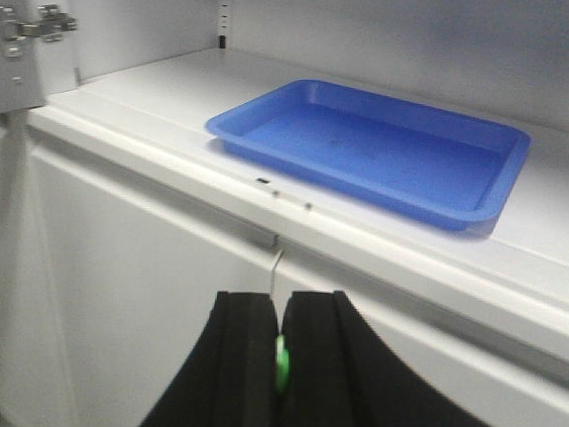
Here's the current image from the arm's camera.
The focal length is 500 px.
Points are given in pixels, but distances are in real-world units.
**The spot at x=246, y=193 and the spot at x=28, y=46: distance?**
Just about 35.1 centimeters.

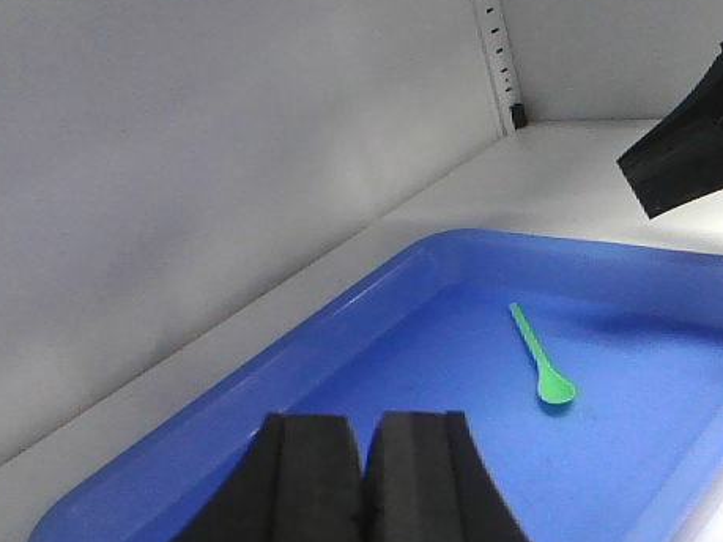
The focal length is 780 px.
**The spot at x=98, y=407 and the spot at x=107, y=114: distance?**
Just about 19.8 centimeters.

